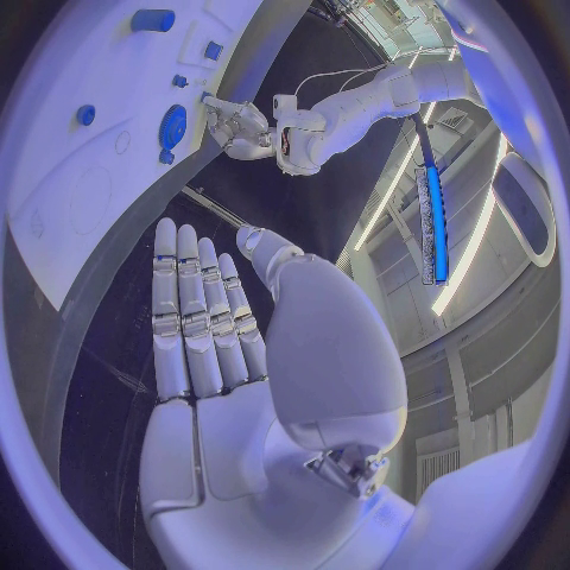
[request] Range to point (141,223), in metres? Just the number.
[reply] 0.231
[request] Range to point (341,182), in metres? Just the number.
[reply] 1.121
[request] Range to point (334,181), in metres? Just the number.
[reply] 1.109
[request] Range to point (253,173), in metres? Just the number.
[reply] 0.990
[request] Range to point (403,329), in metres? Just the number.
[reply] 2.093
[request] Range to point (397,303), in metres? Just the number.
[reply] 2.291
